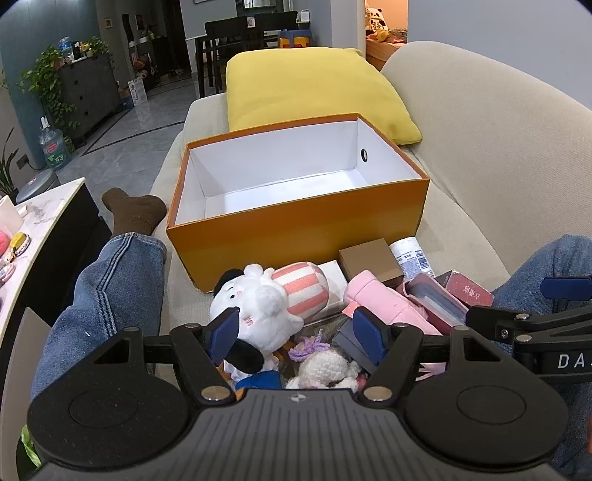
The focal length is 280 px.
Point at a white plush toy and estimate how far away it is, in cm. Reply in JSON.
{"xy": [259, 300], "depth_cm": 21.9}
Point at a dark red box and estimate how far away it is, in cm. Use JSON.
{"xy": [468, 291], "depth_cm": 21.4}
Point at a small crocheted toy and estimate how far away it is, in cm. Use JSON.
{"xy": [322, 363], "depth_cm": 21.0}
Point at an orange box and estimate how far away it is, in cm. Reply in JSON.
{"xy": [296, 229], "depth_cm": 29.1}
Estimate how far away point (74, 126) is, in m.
2.014
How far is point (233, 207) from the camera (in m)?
0.452
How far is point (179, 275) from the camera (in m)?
0.375
